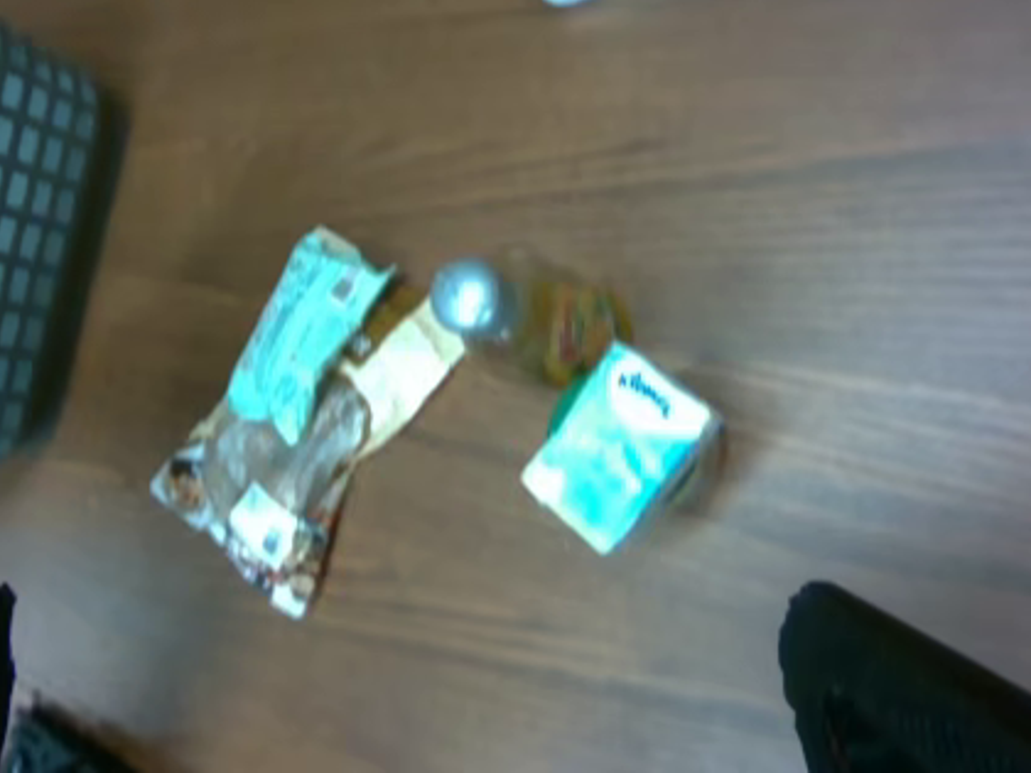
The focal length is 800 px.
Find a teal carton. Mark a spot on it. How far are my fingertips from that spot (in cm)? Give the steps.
Where the fingertips would meet: at (415, 619), depth ≈ 9.5 cm
Teal carton: at (617, 457), depth ≈ 33.2 cm
Ahead = object depth - fingertip depth = 33.2 - 9.5 = 23.7 cm
Right of the fingertips ≈ 8.4 cm
Down from the fingertips ≈ 2.0 cm
Distance = sqrt(ahead^2 + right^2 + down^2) = sqrt(23.7^2 + 8.4^2 + 2.0^2) = 25.2 cm
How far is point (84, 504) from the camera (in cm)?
67.0
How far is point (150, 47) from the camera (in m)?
0.719
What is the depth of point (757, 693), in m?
0.387
